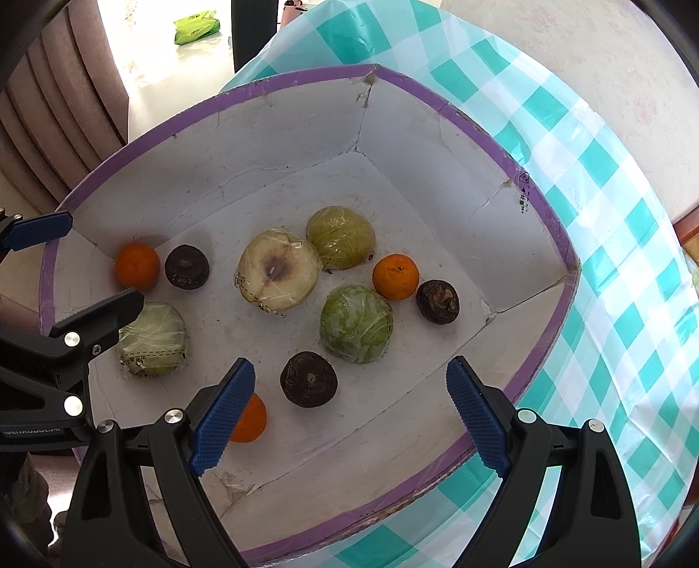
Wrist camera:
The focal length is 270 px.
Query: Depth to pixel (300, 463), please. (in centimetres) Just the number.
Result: 17.9
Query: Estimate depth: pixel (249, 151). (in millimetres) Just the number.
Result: 208
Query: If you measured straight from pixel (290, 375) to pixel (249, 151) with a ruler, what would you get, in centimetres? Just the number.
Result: 19.4
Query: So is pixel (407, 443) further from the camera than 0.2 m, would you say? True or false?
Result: false
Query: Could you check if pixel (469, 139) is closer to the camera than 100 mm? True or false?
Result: false
